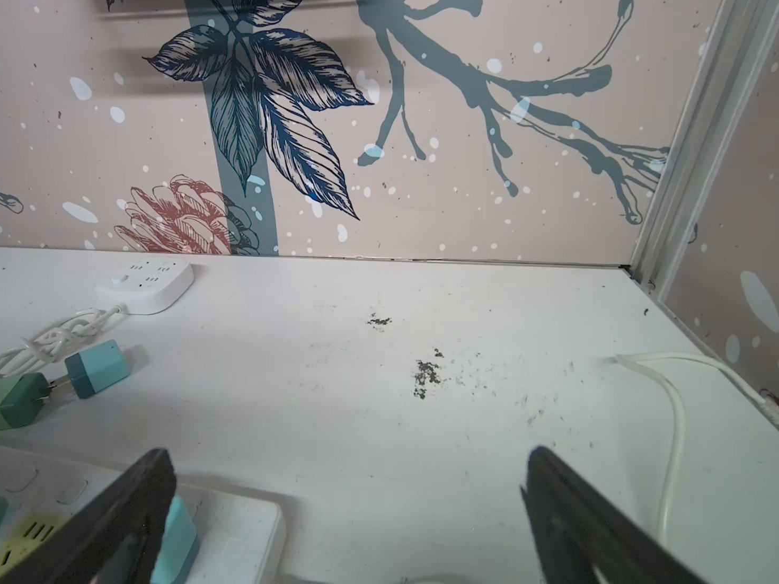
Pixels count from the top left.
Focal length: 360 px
Question: If the teal plug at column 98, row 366 were pushed a little toward the right edge of the frame, would it get farther from the centre?
(a) yes (b) no
Answer: b

Question: Turning the camera which way, right or left, would succeed in moving the teal plug toward the centre of the frame?
(a) right (b) left
Answer: b

